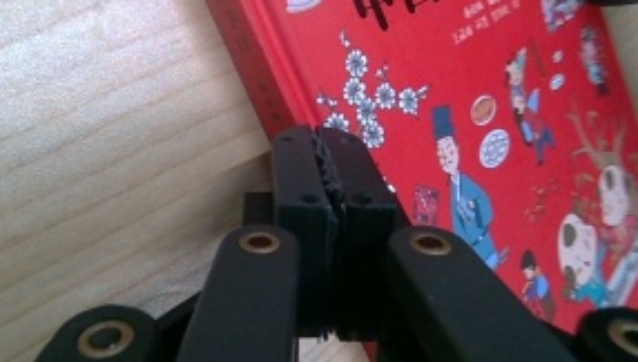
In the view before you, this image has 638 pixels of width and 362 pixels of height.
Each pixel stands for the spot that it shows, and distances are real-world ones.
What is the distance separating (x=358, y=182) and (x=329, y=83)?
0.027 metres

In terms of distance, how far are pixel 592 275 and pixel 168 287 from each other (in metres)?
0.154

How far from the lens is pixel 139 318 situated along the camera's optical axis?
0.059 meters

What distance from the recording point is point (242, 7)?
0.287ft

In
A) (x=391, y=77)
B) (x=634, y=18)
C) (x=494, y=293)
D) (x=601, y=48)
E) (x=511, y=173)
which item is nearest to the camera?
(x=494, y=293)

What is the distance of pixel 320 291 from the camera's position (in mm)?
76

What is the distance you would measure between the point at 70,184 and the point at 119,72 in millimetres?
23

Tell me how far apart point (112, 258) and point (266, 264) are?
3.5 cm

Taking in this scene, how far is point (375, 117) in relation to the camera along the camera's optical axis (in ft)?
0.353

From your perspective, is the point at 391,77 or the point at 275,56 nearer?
the point at 275,56

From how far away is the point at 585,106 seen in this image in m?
0.192

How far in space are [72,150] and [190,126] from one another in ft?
0.079

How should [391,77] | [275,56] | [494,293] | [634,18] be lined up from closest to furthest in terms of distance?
[494,293], [275,56], [391,77], [634,18]

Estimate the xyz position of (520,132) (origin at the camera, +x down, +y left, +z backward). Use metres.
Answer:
(-0.015, -0.063, -0.160)

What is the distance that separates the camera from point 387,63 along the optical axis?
0.112 meters

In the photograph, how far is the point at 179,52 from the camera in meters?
0.096

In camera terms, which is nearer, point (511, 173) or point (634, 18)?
point (511, 173)

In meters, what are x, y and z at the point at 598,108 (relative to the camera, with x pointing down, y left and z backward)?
(-0.028, -0.108, -0.199)

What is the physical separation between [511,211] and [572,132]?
0.055 metres

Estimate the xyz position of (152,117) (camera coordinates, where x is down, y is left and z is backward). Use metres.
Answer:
(-0.012, 0.032, -0.091)

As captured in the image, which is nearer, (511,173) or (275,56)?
(275,56)

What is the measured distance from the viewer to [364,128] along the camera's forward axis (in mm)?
106

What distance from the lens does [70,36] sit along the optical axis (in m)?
0.082
